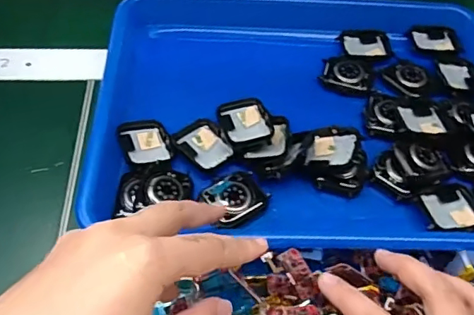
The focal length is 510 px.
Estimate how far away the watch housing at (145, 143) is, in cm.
38.1
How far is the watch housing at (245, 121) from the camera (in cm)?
38.8
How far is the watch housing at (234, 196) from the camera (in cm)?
35.4
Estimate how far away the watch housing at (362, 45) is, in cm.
45.2
